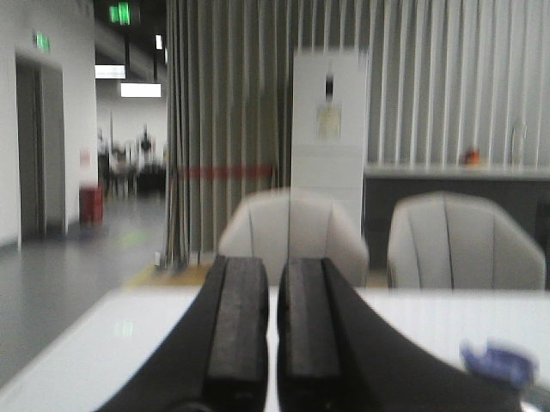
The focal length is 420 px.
Of pixel 468,204 and pixel 214,346, the lower depth value goes to pixel 214,346.
Looking at pixel 343,396 and pixel 112,330, what sits nearer the lens is pixel 343,396.
In the real scene, pixel 468,204 and pixel 430,357 are separated by 148.8 centimetres, point to point.
Looking through the camera, pixel 430,357 is about 8.1 centimetres away.
The Euclidean distance from pixel 112,330 to pixel 204,286 measures 64.1 centimetres.
The actual distance between pixel 214,346 and pixel 343,396 is close to 2.6 centimetres.
For pixel 204,286 versus pixel 463,301, the deeper object is pixel 463,301.
